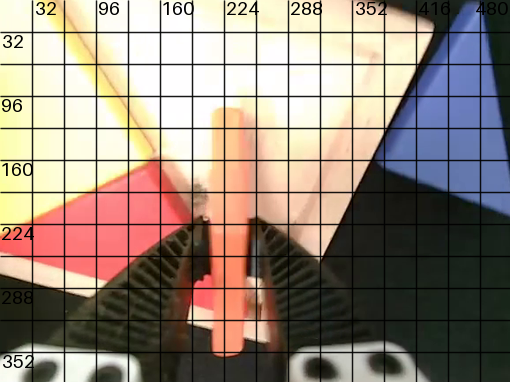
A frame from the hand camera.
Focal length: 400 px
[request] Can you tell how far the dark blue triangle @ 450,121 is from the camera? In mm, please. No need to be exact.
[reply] About 113 mm.
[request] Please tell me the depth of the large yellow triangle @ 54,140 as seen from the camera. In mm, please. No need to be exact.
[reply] 125 mm.
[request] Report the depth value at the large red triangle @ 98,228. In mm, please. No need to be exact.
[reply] About 138 mm from the camera.
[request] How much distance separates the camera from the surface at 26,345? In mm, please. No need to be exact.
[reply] 176 mm from the camera.
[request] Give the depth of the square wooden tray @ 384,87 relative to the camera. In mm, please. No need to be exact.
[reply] It's about 112 mm away.
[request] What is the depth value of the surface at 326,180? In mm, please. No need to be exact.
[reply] 128 mm or so.
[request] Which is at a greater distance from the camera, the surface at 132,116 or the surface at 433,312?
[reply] It's the surface at 433,312.
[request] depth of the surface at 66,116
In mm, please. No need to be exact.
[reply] It's roughly 122 mm from the lens.
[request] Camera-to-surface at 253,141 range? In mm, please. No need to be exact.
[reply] 126 mm from the camera.
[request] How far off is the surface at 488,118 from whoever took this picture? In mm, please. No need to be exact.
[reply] About 112 mm from the camera.
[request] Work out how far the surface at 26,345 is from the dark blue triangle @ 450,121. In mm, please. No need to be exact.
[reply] It's about 188 mm.
